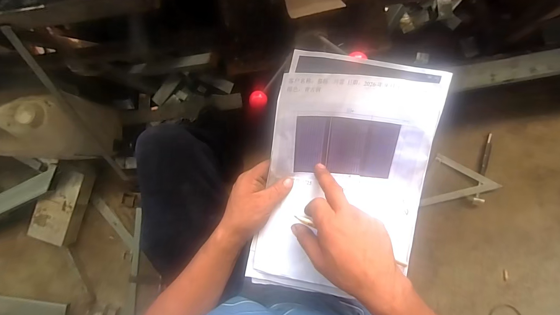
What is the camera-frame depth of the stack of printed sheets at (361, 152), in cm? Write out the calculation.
Opposite edges: (369, 60), (326, 294)
Physical size across the line of sight ≈ 31.4 cm
Size in pixels = sqrt((369 - 326)^2 + (294 - 60)^2) = 238 px
Focal length ≈ 290 px
Depth = focal length * physical size / size in pixels = 290 * 31.4 / 238 = 38.3 cm
